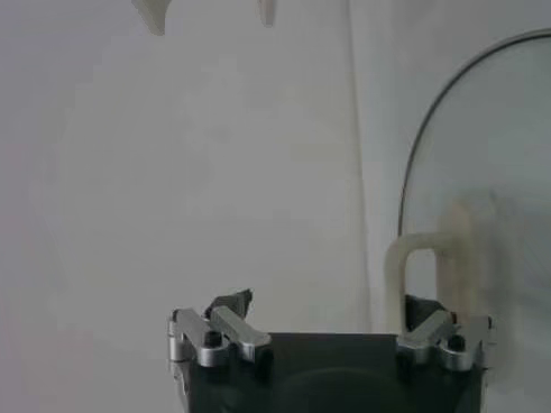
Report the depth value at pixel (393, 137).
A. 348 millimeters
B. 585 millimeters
A
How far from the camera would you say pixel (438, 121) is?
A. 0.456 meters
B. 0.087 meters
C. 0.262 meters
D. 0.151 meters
C
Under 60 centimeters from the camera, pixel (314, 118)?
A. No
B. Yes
B
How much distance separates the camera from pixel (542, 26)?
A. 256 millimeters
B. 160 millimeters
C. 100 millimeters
B
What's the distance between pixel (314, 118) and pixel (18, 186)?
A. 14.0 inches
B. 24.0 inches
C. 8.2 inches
A
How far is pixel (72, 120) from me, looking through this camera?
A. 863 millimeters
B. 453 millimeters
B
